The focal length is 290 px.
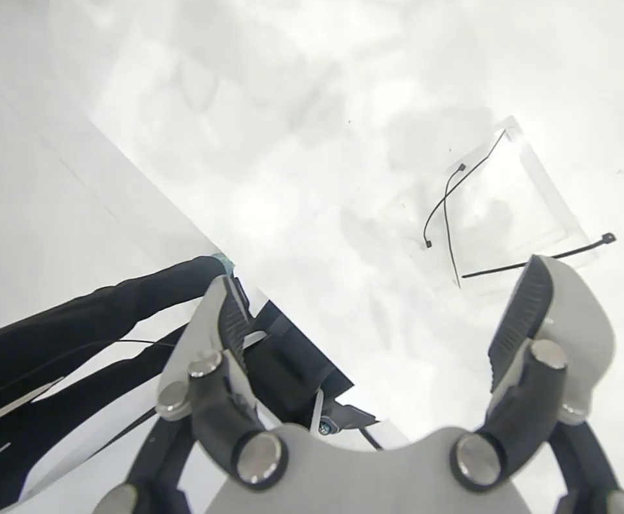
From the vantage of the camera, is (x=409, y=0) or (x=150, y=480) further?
(x=409, y=0)

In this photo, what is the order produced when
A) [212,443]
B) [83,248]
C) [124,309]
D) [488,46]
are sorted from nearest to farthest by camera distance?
[212,443] → [488,46] → [124,309] → [83,248]

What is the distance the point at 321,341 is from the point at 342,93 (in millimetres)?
227

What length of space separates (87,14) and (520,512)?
0.44 meters

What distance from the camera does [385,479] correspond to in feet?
0.18

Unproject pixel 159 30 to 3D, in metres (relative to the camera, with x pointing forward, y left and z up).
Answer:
(0.276, 0.123, 0.192)

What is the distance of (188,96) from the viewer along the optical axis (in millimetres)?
283

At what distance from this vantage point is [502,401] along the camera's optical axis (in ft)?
0.20

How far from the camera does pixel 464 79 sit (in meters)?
0.17

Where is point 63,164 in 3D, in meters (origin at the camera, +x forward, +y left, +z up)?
(1.753, 1.193, 0.468)

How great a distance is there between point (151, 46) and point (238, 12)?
0.310ft

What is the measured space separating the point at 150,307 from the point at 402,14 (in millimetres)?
987

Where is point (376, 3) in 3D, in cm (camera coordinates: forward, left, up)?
(18.2, -4.4, 16.7)

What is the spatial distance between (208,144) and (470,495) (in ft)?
1.01

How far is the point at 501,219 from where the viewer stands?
0.18 meters

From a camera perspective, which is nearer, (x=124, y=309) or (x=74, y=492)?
(x=74, y=492)

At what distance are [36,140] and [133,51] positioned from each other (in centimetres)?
197.4

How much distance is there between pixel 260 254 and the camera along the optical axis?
0.30 m

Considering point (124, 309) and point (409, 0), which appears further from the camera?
point (124, 309)

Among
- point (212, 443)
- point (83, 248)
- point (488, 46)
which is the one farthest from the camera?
point (83, 248)

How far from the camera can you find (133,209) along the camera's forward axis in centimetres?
157.6

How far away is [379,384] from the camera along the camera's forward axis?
28.2 centimetres

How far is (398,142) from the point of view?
0.660 ft
